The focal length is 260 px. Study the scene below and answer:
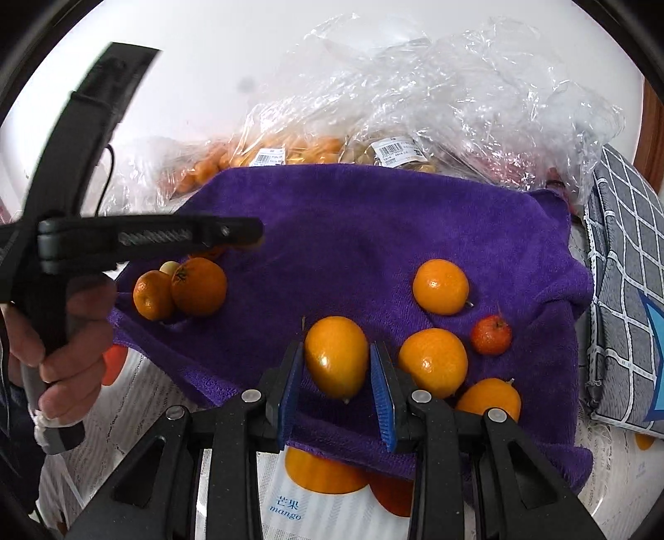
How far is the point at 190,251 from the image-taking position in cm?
9.6

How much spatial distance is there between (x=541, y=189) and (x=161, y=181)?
0.458 metres

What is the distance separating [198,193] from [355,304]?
8.48 inches

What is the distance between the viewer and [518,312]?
0.130 m

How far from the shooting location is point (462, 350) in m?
0.102

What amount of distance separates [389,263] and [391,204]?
2.63 inches

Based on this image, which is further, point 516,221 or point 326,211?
point 326,211

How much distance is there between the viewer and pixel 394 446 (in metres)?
0.065

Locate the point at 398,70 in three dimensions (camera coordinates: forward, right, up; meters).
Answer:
(0.224, 0.075, 0.257)

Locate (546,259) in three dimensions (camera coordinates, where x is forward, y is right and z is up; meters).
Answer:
(0.123, 0.135, 0.015)

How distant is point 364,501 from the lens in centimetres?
9.0

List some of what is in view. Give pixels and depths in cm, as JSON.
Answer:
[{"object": "glossy yellow-orange fruit", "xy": [336, 356], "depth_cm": 10.8}]

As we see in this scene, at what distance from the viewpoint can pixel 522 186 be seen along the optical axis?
18.8cm

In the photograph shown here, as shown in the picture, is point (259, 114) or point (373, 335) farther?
point (259, 114)

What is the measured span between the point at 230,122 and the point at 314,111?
185 mm

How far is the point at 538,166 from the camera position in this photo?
0.170m

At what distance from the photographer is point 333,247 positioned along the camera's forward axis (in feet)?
0.644

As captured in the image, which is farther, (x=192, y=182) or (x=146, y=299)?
(x=192, y=182)
